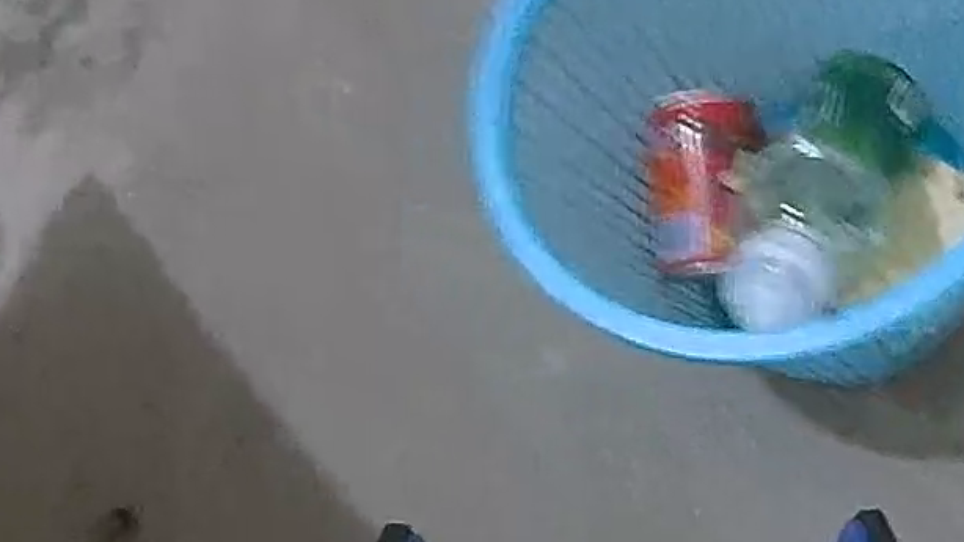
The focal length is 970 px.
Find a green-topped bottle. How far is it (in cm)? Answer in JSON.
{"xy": [858, 98], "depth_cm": 47.7}
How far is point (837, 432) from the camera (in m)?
0.537
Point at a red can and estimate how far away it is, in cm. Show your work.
Position in the image: (696, 200)
Edges: (694, 279), (706, 89)
Apparent size = √((706 - 694)² + (279 - 89)²) = 190 px
True size ≈ 10.3 cm
Depth = focal length × true size / apparent size = 970 × 10.3 / 190 = 52.6 cm
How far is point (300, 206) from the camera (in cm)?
74.4
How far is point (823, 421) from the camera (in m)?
0.541
